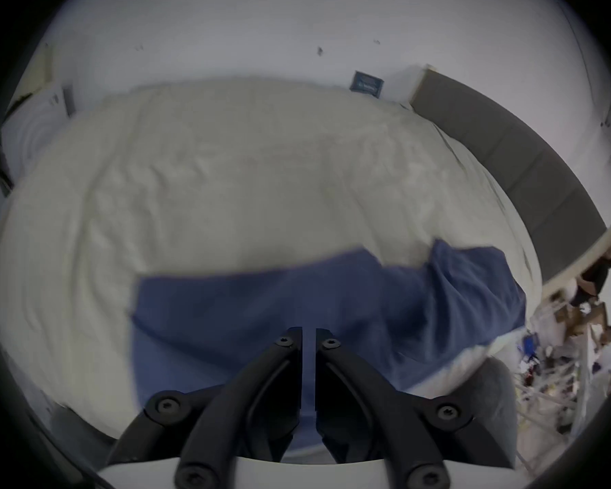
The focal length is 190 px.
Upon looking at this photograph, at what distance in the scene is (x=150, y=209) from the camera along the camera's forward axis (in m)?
0.17

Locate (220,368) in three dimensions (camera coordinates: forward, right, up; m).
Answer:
(0.116, -0.064, -0.091)

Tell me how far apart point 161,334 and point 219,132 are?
295mm

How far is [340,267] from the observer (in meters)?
0.18

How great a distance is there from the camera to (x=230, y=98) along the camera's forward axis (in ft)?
1.18

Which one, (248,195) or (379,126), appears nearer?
(248,195)

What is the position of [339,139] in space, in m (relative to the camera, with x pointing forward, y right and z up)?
(0.320, 0.062, 0.193)

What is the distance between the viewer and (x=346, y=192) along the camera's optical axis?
245 millimetres

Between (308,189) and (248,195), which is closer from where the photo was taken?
(248,195)

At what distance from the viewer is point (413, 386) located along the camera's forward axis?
135 millimetres

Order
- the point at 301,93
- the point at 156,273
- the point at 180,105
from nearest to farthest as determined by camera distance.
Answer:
the point at 156,273 < the point at 180,105 < the point at 301,93

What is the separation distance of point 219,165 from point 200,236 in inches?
4.36

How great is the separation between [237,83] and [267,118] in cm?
34.5

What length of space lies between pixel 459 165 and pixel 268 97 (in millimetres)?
574

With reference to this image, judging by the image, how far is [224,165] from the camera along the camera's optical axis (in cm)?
22.5

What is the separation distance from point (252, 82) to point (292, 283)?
0.69 meters

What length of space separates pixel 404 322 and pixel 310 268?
0.11 metres

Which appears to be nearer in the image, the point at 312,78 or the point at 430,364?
the point at 430,364

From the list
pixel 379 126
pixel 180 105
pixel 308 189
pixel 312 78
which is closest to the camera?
pixel 308 189

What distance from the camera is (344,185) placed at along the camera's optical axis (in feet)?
0.82

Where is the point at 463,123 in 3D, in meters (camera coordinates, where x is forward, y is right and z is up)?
(0.522, 0.651, 0.509)

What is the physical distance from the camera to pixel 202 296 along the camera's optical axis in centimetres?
13.9

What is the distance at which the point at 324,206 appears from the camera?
223 millimetres
